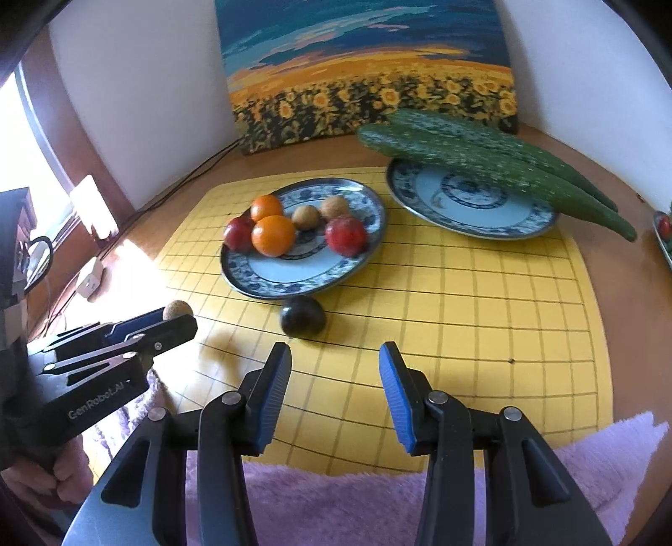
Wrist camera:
How long would a straight line from the blue-patterned fruit plate located at (269, 280) to the dark purple round fruit located at (303, 316) be? Answer in a sentence.
=> They're about 6.1 centimetres apart.
How far is pixel (468, 157) from me, looking through this camera? Tell me briefly.
=> Roughly 18.0 centimetres from the viewpoint.
What's the distance from my viewpoint to the blue-patterned fruit plate located at (269, 280)? Tell me briefly.
=> Around 19.5 centimetres.
how far away is the dark purple round fruit located at (303, 316) from the camera in this shot
Tell me briefly.
=> Estimated at 14.9 centimetres.
how far the sunflower painting located at (370, 76) from pixel (265, 279)
Tell me briefly.
=> 35.0 centimetres or so.
distance from camera to pixel (290, 337)? Tell me briefly.
=> 16.6 centimetres, roughly.
How far from the camera would you say the sunflower painting located at (370, 76) is? Tell me briefly.
=> About 30.3 centimetres.
